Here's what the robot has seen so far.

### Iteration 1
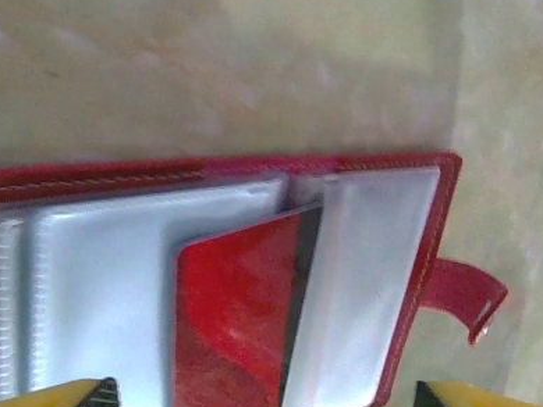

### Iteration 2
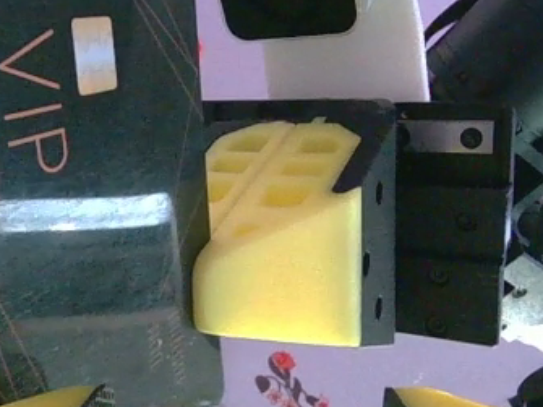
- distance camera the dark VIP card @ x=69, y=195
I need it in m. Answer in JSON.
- {"result_m": 0.096}
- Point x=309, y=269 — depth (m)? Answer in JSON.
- {"result_m": 0.127}
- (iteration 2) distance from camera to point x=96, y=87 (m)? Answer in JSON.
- {"result_m": 0.093}
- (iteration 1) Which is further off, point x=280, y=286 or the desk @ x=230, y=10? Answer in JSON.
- {"result": "point x=280, y=286"}
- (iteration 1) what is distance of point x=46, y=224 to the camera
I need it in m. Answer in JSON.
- {"result_m": 0.097}
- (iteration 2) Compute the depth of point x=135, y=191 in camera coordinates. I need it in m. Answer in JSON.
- {"result_m": 0.104}
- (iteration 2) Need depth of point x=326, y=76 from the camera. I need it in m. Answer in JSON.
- {"result_m": 0.190}
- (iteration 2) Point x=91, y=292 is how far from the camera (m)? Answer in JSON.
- {"result_m": 0.103}
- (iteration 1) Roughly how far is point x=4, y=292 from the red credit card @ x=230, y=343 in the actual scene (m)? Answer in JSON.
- {"result_m": 0.059}
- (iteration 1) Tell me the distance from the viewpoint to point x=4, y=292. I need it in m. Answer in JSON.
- {"result_m": 0.098}
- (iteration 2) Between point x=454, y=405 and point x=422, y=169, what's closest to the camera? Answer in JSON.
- {"result": "point x=454, y=405"}
